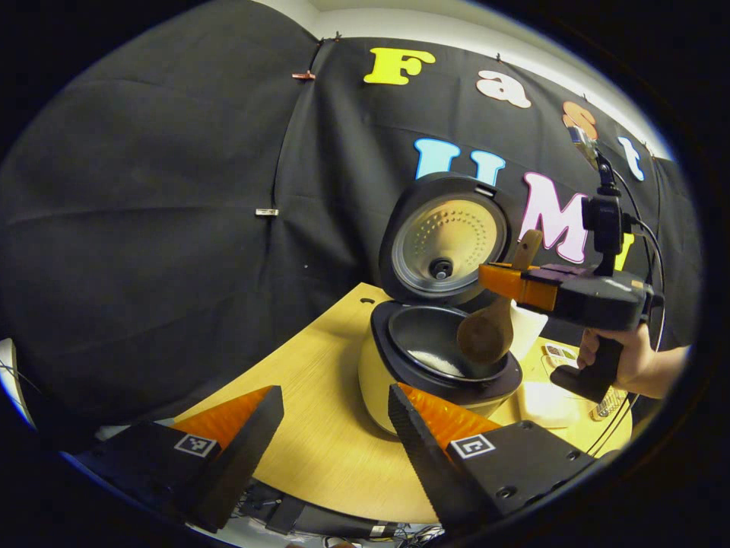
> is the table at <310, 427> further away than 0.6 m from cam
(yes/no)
No
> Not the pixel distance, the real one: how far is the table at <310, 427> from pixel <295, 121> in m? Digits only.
1.097
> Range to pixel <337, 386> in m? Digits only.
0.398
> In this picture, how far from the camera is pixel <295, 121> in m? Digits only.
0.774
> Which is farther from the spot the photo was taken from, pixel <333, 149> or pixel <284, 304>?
pixel <284, 304>
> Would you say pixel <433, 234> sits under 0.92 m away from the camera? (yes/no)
Yes
